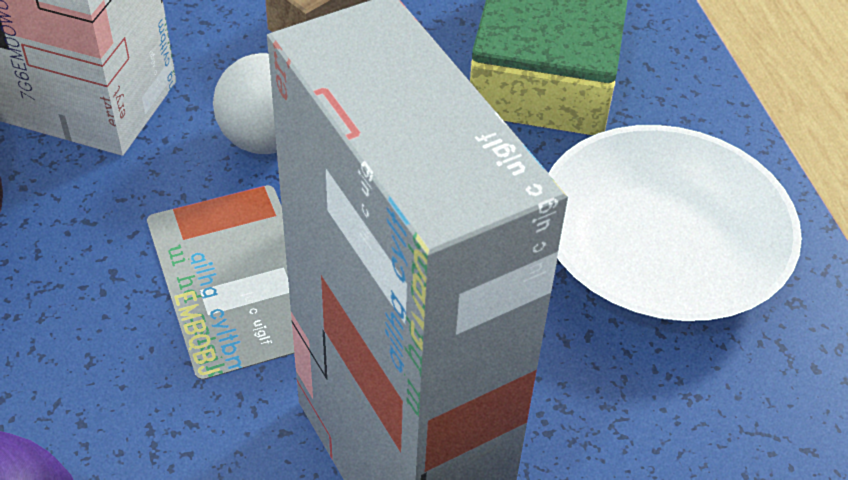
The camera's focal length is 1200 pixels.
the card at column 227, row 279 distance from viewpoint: 47.1 cm
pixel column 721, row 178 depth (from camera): 50.2 cm
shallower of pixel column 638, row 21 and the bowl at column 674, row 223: The bowl at column 674, row 223
